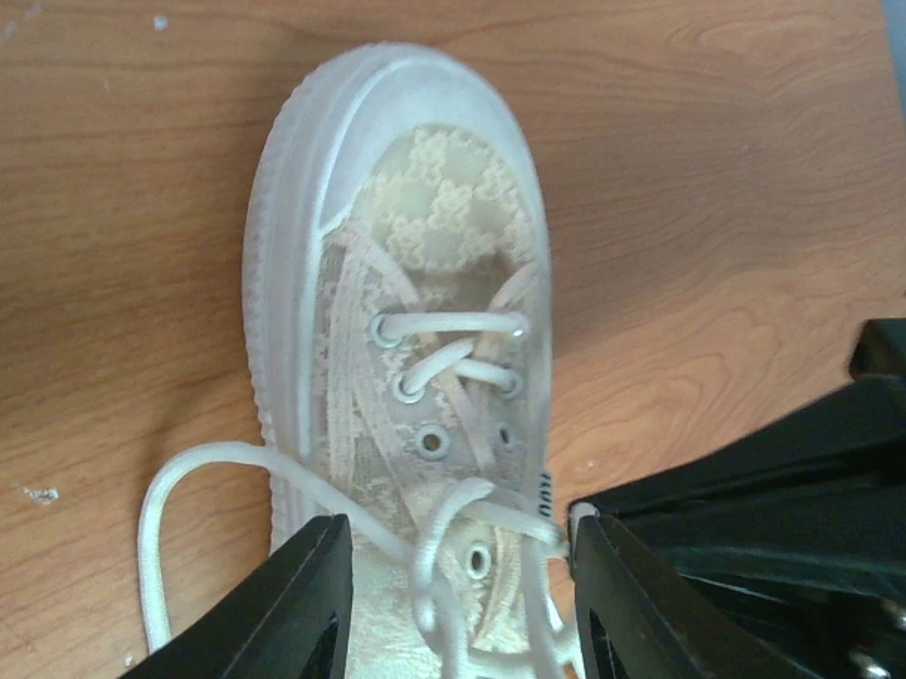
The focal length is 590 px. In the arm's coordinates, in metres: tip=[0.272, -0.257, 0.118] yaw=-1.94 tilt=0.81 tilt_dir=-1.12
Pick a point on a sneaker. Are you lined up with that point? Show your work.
Sneaker: pixel (414, 232)
Spot straight below the gripper: (339, 509)
Gap right in the image ≈ 0.028 m
Gap up in the image ≈ 0.076 m
Image right, in the arm's axes = (cos(yaw), sin(yaw)) = (cos(-1.94), sin(-1.94)) = (-0.361, -0.933)
Image up, in the arm's axes = (-sin(yaw), cos(yaw)) = (0.933, -0.361)
Move = gap right × image right + gap up × image up = 0.028 × (-0.361, -0.933) + 0.076 × (0.933, -0.361) = (0.061, -0.054) m
New position = tip + move = (0.272, -0.257) + (0.061, -0.054) = (0.333, -0.311) m
Distance to move = √(0.061² + (-0.054)²) = 0.081 m
Lined up (within 0.02 m)? 0.081 ≥ 0.02, so no
